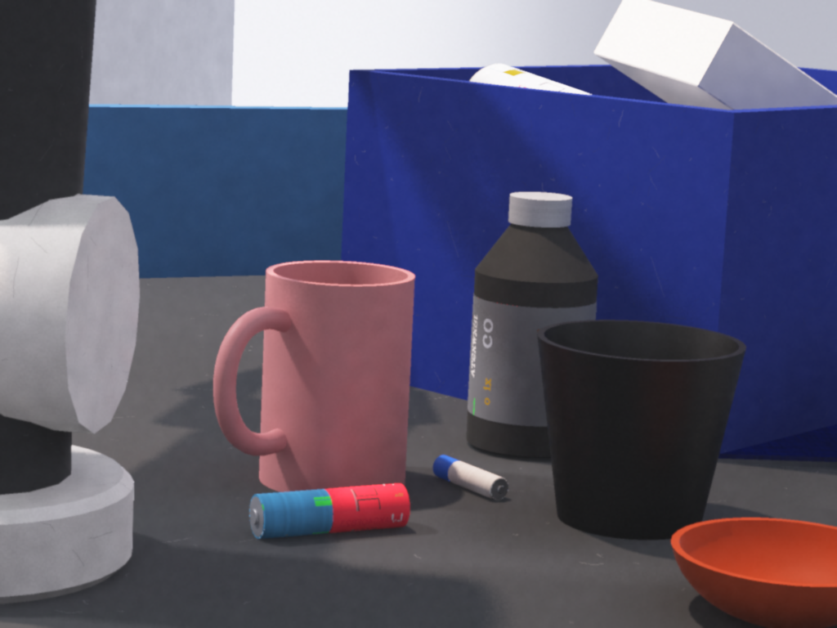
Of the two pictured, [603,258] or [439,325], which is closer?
[603,258]

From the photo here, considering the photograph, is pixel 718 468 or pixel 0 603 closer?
pixel 0 603

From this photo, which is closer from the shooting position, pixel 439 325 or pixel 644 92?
pixel 439 325

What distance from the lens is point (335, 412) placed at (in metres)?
0.891

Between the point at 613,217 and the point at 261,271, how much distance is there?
52.4cm

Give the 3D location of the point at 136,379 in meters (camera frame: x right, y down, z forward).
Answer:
(-0.154, 0.036, 1.115)

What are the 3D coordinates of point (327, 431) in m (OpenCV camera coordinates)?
(-0.040, 0.051, 0.893)

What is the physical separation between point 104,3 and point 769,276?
185.65 inches

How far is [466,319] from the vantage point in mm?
1098

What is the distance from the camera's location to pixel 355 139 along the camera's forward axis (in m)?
1.143

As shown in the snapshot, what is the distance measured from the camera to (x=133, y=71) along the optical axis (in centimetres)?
571.8

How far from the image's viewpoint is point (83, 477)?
0.783 meters

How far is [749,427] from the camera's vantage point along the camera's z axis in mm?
1018

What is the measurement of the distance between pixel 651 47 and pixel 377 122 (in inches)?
6.32

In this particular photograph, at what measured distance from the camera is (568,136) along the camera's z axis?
103.7cm

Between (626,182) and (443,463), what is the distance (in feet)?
0.591

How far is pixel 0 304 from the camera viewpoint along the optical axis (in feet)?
2.384
